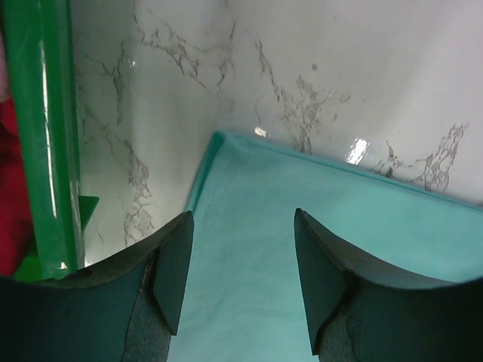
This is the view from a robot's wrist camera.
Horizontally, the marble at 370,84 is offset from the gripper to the right.
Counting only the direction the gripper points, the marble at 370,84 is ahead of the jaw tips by 6 centimeters.
